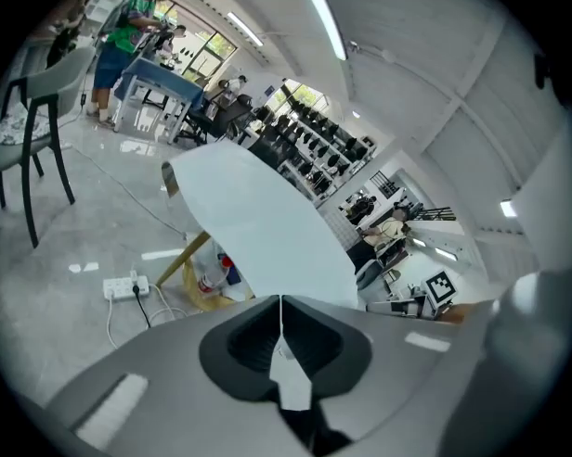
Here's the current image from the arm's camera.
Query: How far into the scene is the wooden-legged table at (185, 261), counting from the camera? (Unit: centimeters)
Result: 50 cm
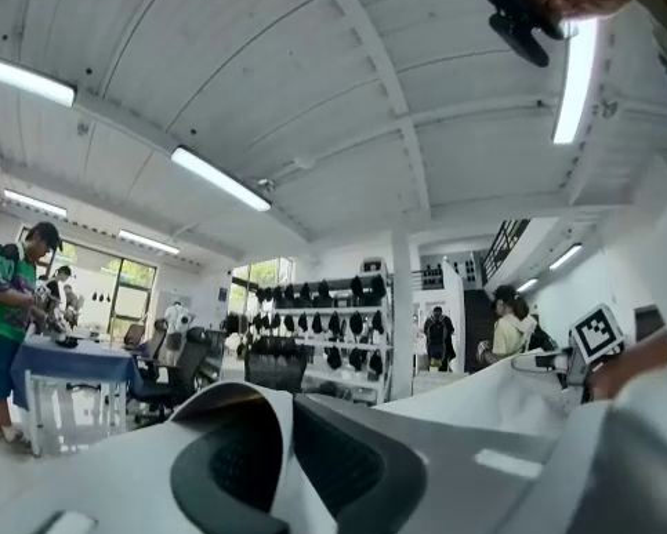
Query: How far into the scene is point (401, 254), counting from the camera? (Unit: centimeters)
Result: 294 cm
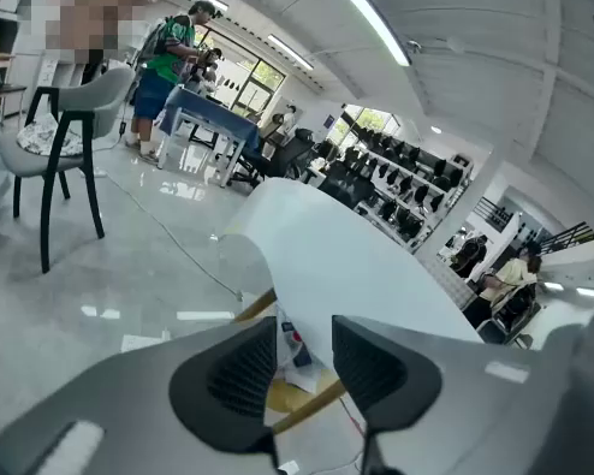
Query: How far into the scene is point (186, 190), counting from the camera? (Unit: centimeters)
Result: 149 cm
